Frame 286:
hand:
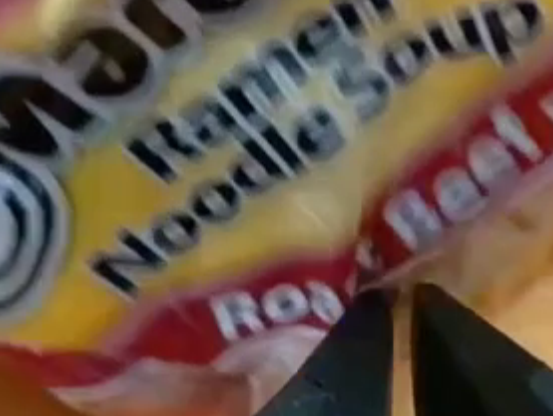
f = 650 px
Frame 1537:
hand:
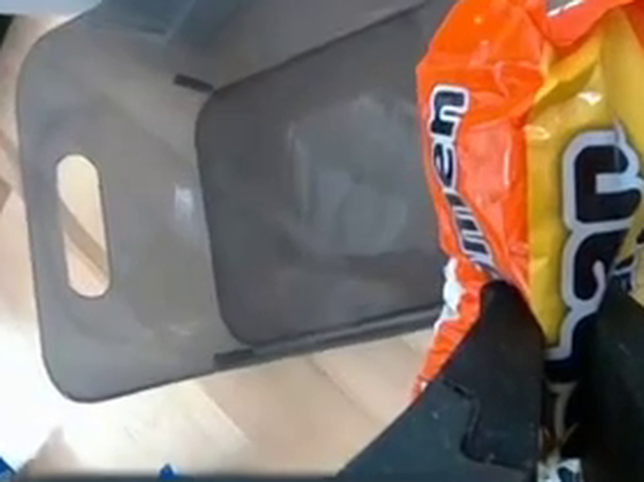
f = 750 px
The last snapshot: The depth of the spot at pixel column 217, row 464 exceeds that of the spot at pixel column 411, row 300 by 6 cm.
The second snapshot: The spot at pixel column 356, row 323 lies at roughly 31 cm from the camera.
